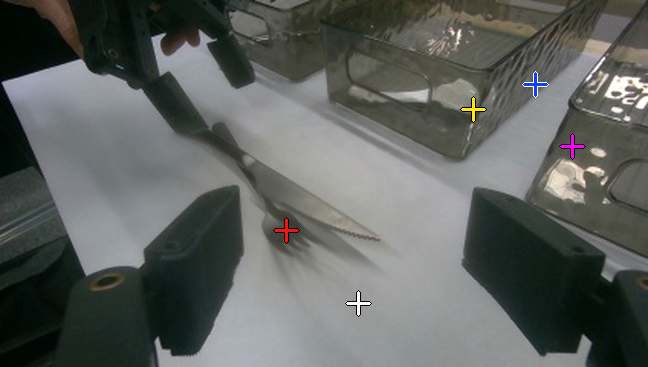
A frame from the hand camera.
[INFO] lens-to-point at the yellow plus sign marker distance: 0.225 m
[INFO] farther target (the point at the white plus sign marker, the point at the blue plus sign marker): The point at the blue plus sign marker
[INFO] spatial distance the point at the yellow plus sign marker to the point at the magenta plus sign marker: 0.063 m
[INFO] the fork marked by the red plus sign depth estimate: 0.224 m
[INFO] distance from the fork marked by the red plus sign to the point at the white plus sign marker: 0.069 m
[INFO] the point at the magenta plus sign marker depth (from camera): 0.182 m
